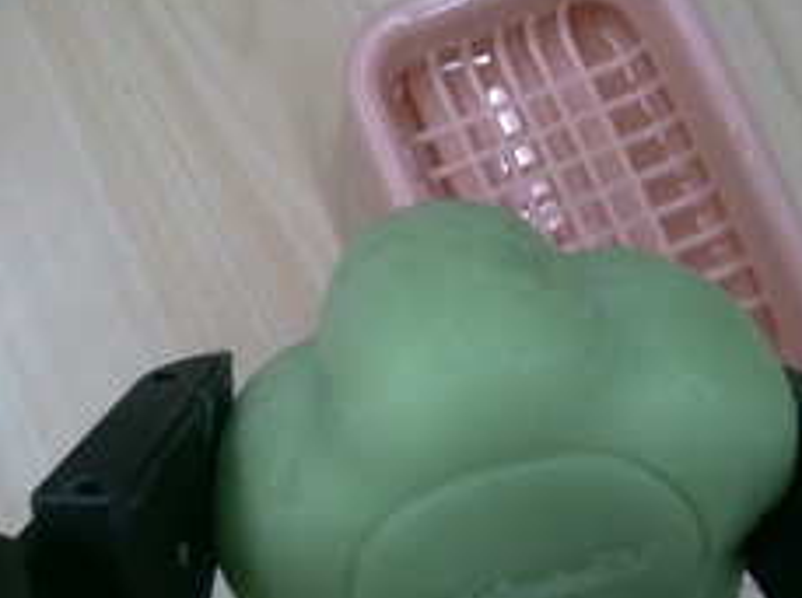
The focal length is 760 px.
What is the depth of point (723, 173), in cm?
17.8
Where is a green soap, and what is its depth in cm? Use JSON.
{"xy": [506, 480], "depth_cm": 6.8}
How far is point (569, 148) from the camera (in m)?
0.188
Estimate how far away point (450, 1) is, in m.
0.173
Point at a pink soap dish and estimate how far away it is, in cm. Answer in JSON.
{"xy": [614, 120], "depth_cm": 18.8}
